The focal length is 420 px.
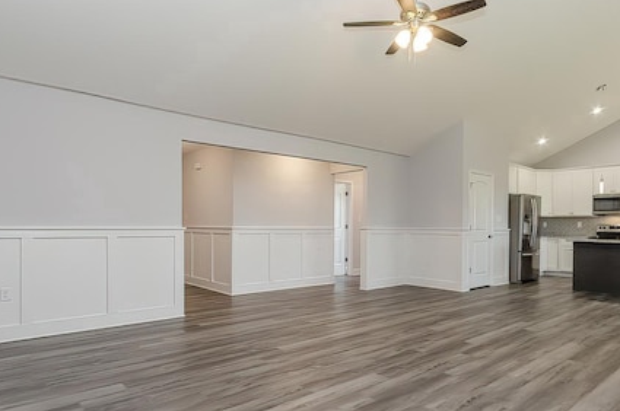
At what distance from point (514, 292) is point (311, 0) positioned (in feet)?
17.7

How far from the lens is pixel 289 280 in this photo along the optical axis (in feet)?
24.6

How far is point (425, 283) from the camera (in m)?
7.46

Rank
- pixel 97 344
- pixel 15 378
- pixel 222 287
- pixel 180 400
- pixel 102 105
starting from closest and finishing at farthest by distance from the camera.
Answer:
pixel 180 400, pixel 15 378, pixel 97 344, pixel 102 105, pixel 222 287

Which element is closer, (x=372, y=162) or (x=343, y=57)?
(x=343, y=57)

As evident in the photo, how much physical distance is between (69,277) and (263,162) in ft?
11.8

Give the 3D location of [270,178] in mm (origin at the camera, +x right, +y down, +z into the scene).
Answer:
(-640, -441, 7474)

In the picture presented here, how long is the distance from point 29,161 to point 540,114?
742 centimetres

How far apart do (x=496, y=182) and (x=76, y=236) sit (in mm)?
6608

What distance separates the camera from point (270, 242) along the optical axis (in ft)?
24.1

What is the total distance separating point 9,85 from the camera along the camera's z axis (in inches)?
173

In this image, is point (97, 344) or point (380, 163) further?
point (380, 163)

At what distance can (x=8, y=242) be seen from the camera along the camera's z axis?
4285 mm

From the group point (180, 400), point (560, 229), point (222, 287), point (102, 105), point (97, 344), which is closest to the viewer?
point (180, 400)

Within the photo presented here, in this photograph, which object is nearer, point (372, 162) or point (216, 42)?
point (216, 42)

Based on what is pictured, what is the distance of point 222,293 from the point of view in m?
7.09

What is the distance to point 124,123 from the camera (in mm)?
4941

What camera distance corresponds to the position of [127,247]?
4.88 meters

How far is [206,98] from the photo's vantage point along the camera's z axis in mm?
5143

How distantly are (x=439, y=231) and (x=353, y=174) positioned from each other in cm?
274

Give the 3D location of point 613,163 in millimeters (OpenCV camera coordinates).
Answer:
(6292, -872, 8149)

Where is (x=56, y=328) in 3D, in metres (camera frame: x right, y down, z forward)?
(-2.45, 1.22, 4.41)

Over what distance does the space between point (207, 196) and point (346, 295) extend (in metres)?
3.02
